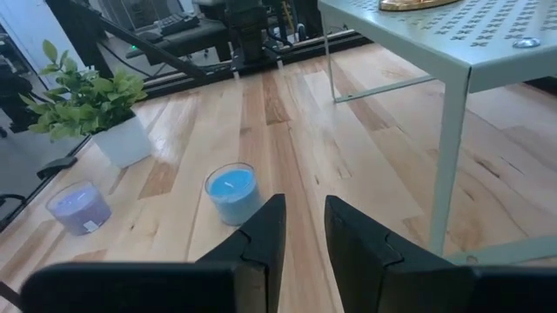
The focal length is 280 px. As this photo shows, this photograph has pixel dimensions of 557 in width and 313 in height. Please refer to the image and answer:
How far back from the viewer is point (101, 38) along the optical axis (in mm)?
651

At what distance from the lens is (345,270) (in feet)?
0.26

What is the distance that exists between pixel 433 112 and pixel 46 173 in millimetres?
618

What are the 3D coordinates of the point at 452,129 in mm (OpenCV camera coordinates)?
(86, -14, 139)

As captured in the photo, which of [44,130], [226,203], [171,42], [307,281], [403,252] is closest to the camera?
[403,252]

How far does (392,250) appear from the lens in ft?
0.21

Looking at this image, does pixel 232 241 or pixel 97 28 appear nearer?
pixel 232 241

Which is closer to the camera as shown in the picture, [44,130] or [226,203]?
[226,203]

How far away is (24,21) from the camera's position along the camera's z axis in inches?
117.27

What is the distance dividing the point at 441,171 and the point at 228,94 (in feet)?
1.70

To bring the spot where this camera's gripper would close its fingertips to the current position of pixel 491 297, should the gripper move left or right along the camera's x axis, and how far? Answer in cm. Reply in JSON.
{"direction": "right", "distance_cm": 1.7}

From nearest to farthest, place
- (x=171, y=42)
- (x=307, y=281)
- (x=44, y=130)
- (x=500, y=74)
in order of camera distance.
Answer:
(x=500, y=74) → (x=307, y=281) → (x=44, y=130) → (x=171, y=42)

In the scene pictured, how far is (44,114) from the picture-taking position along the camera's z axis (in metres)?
0.36

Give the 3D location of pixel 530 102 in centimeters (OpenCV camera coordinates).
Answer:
(31.4, -7.0, 35.0)

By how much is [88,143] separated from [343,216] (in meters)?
0.62

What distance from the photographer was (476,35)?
14.7 centimetres

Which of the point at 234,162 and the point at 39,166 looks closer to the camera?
the point at 234,162

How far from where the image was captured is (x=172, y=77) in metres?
0.74

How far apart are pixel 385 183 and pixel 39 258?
38.5 centimetres

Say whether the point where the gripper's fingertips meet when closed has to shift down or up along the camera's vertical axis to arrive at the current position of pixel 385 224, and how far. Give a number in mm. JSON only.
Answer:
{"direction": "down", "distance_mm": 40}

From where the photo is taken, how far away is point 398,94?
1.450 ft

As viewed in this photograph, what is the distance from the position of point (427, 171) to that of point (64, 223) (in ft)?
1.33

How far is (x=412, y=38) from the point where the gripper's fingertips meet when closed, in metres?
0.12

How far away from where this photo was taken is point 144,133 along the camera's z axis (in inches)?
17.30

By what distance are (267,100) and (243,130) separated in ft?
0.36

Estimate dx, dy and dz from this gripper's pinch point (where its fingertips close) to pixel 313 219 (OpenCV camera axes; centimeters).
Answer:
(2.4, 4.0, 16.4)

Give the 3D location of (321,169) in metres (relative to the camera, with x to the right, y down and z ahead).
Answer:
(0.051, 0.013, 0.332)
